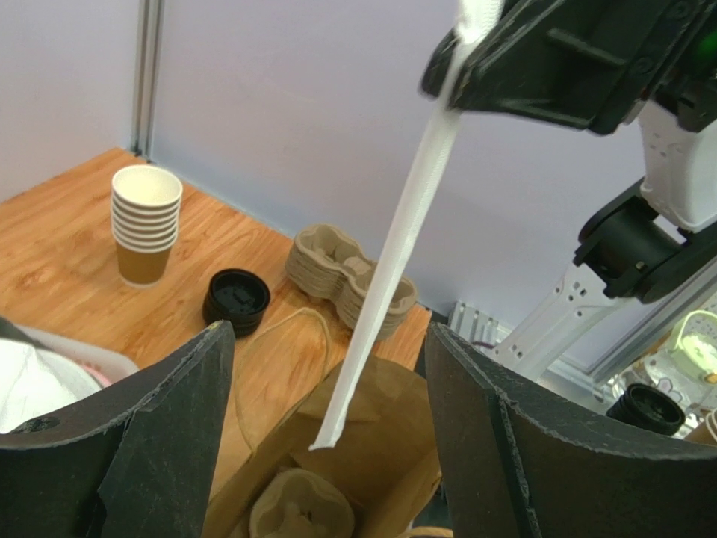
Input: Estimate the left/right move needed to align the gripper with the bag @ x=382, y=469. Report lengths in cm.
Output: right 5.2
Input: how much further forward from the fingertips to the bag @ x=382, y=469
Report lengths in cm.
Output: 8.2
